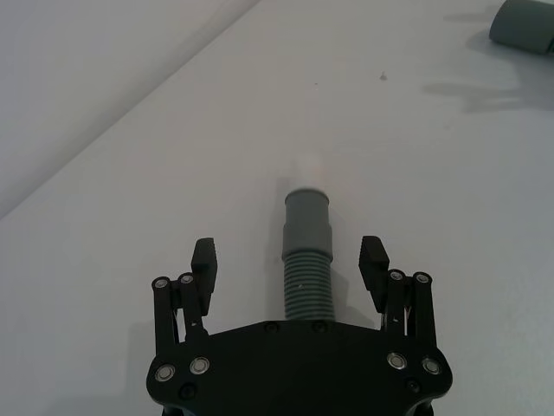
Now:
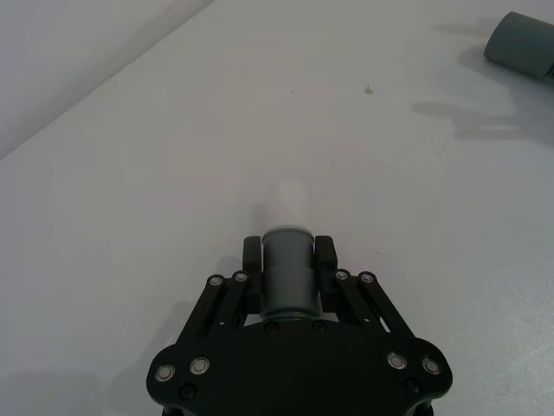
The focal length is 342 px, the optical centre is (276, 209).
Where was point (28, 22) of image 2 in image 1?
[98, 43]
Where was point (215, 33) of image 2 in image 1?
[246, 39]
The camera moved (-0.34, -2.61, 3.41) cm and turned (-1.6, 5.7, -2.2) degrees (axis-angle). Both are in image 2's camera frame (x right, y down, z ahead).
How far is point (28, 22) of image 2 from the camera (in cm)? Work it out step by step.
Match in image 1: (98, 43)
Lens distortion: small
Corrected for the turn = (98, 43) rotated by (1.6, -5.7, 2.2) degrees = (56, 13)
Disparity in x = 56 − 28 = 28 px
Pixels from centre = 56 − 276 = -220 px
Depth = (focal length × move right − pixels from centre × move ahead) ÷ disparity = (342 × (-0.34) − (-220) × 3.41) ÷ 28 = (-116.28 − (-750.2)) ÷ 28 = 633.92 ÷ 28 = 22.6 cm
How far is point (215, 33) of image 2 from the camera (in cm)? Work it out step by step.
Match in image 1: (246, 39)
Lens distortion: small
Corrected for the turn = (246, 39) rotated by (1.6, -5.7, 2.2) degrees = (218, 23)
Disparity in y = 23 − 33 = -10 px
Pixels from centre = 23 − 209 = -186 px
Depth = (focal length × move down − pixels from centre × move ahead) ÷ disparity = (342 × (-2.61) − (-186) × 3.41) ÷ (-10) = (-892.62 − (-634.26)) ÷ (-10) = -258.36 ÷ (-10) = 25.8 cm
